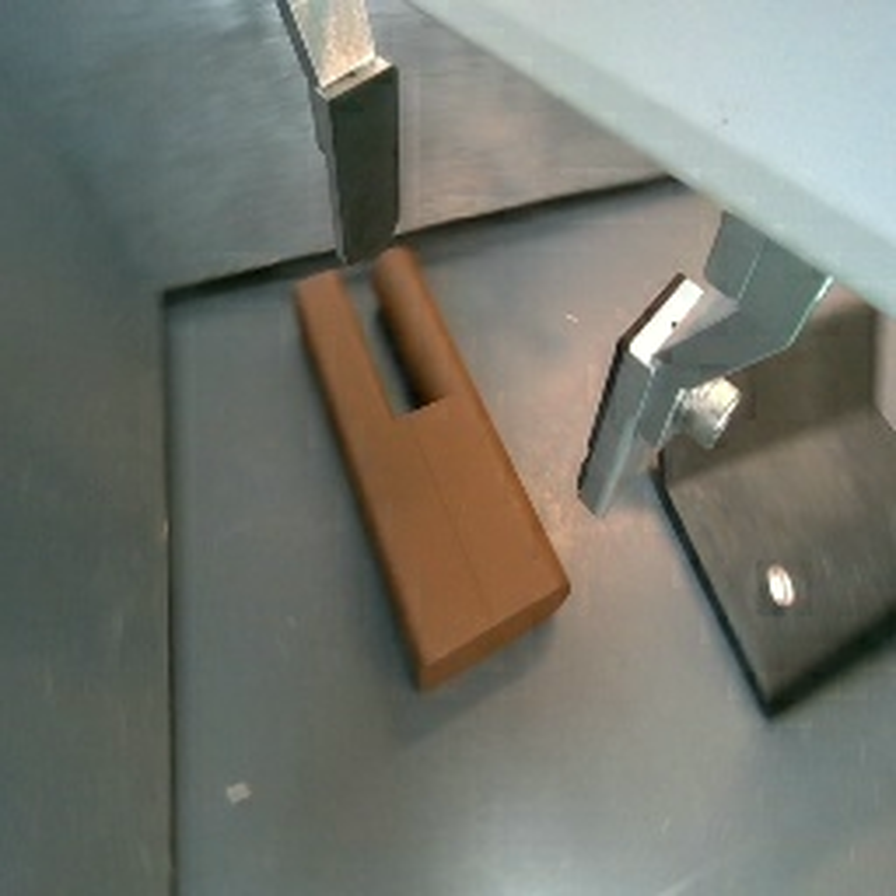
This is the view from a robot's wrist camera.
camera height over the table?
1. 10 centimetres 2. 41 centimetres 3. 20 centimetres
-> 3. 20 centimetres
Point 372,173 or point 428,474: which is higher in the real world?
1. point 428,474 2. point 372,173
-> 2. point 372,173
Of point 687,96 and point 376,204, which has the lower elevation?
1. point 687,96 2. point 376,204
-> 2. point 376,204
